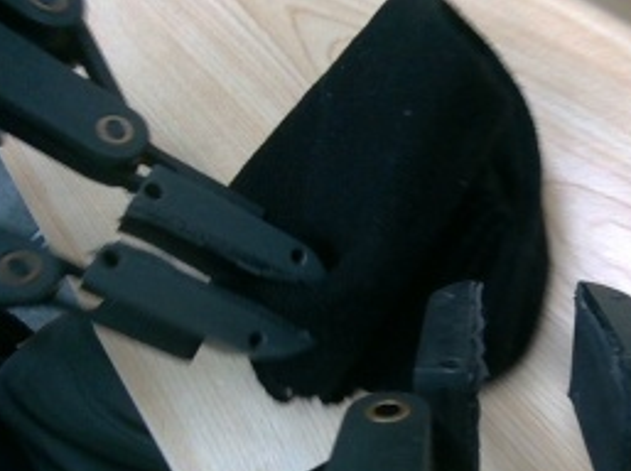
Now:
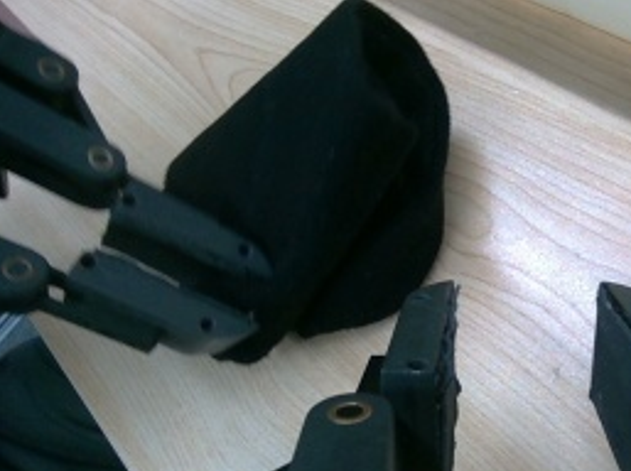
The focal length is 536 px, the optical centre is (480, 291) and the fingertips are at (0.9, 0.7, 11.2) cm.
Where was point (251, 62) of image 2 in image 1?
[355, 30]
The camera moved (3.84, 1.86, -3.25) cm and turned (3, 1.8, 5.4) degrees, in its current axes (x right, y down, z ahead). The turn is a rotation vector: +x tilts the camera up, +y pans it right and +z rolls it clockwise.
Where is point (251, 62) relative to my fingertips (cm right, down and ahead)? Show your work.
Match in image 1: (355, 30)
Lens distortion: small
Corrected for the turn = (355, 30) rotated by (-3, -1.8, -5.4) degrees = (318, 75)
Shift in x = 318 - 251 = 67 px
Pixels from centre = 318 - 480 = -162 px
Depth = (focal length · move right - pixels from centre · move ahead) / shift = (536 · 3.84 - (-162) · (-3.25)) / 67 = (2058.24 - 526.5) / 67 = 1531.74 / 67 = 22.9 cm
Right of the camera = (x - centre x) · depth / focal length = (251 - 480) · 22.9 / 536 = -9.8 cm
Down from the camera = (y - centre y) · depth / focal length = (62 - 291) · 22.9 / 536 = -9.8 cm
Offset = (right, down, depth) - fingertips = (-9.8, -9.8, 22.9) - (0.9, 0.7, 11.2) = (-10.7, -10.5, 11.7) cm
Would the fingertips close on that exact spot? no
